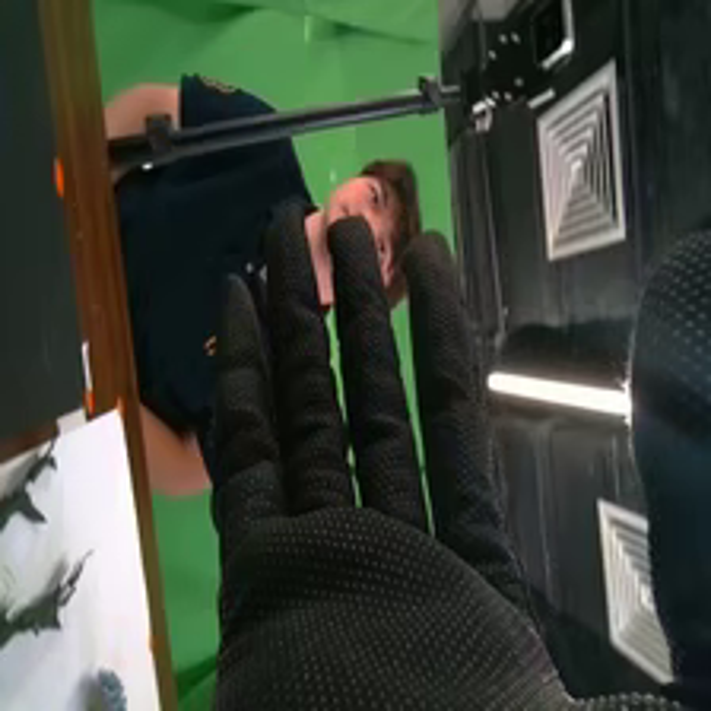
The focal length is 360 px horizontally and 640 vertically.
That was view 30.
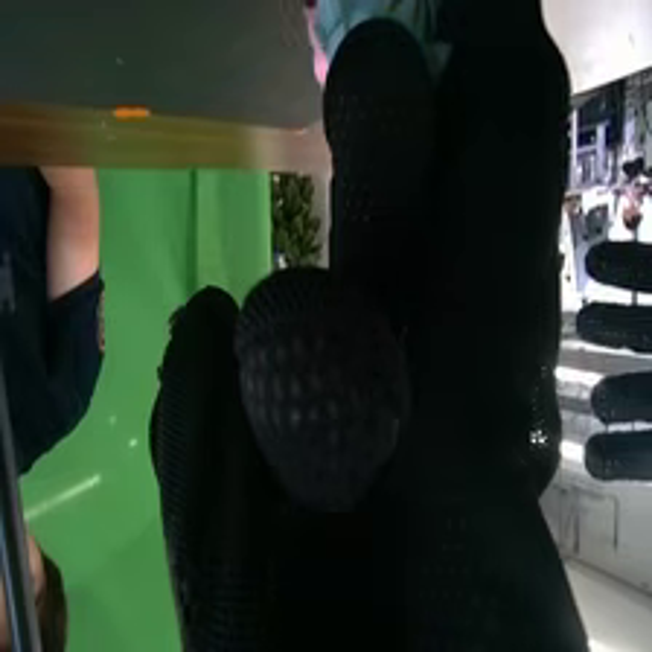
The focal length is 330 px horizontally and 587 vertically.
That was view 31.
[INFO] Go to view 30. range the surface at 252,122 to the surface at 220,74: 0.96 m
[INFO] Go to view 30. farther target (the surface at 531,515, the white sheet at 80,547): the surface at 531,515
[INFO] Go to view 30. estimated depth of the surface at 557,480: 1.62 m
